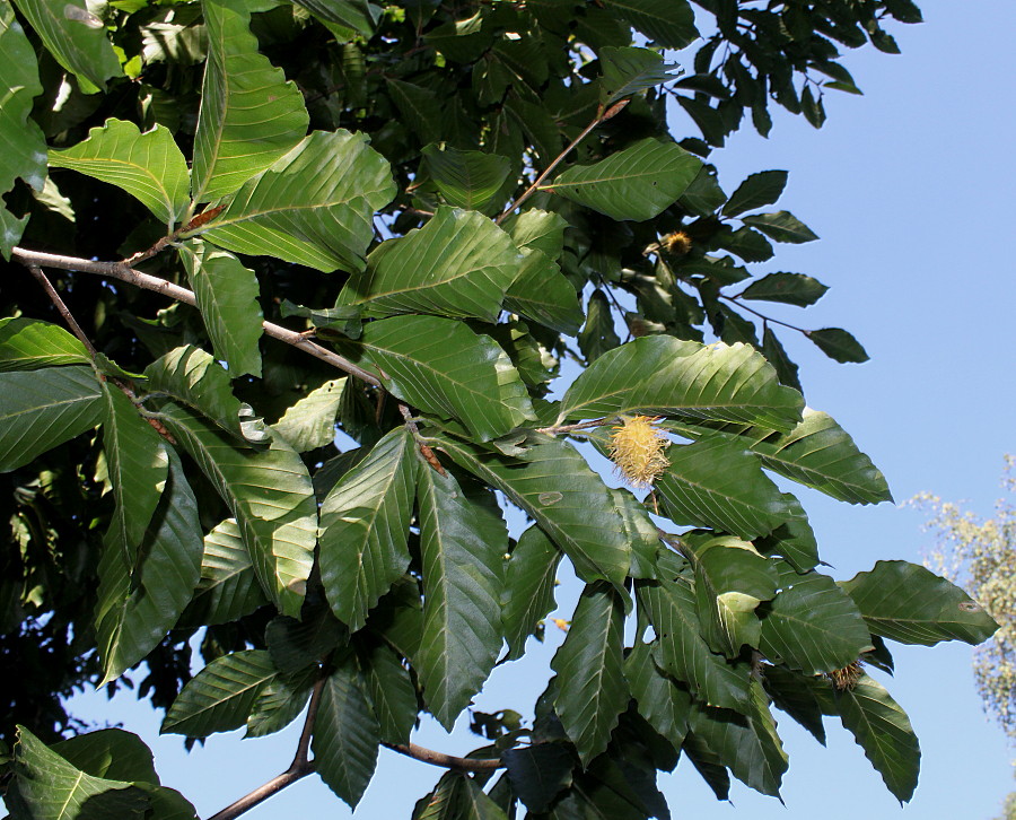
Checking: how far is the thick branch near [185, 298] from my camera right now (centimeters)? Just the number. 48.0
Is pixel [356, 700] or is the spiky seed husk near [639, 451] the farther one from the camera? pixel [356, 700]
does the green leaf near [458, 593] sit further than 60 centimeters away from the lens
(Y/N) N
